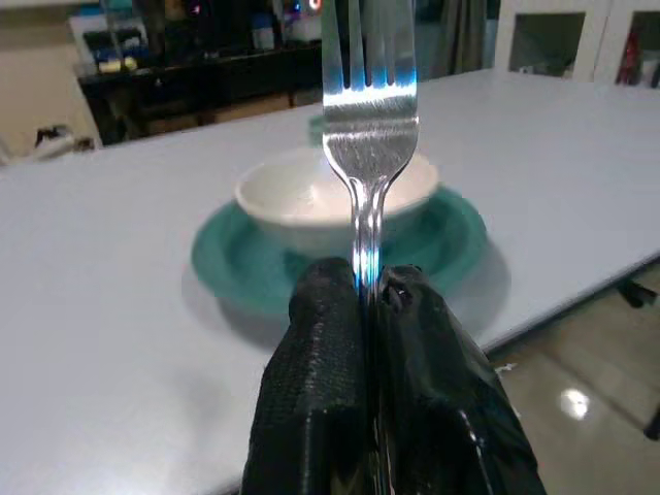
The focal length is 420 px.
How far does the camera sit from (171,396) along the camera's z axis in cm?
24.2

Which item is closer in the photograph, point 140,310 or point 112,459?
point 112,459

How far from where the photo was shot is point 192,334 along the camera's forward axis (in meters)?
0.280

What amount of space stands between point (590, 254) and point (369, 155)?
0.297 metres

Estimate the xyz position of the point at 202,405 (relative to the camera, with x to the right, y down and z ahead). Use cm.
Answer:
(-7.2, 8.9, 23.5)

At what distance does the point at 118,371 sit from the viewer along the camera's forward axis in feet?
0.855

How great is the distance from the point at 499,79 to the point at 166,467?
95.3cm

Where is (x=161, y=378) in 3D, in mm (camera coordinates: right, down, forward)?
(-103, 80, 252)

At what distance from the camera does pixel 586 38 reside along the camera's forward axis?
109.4cm

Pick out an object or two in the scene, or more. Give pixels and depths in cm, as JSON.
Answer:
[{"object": "fork", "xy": [366, 135], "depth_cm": 11.8}]

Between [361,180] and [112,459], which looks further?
[112,459]

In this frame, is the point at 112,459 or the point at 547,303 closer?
the point at 112,459

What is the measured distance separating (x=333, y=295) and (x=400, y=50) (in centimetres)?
7.8

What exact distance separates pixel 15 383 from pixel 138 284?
0.336ft

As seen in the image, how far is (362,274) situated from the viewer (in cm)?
10.0

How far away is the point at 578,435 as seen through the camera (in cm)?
87.1

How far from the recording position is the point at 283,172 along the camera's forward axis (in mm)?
351

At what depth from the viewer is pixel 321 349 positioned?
0.064 metres
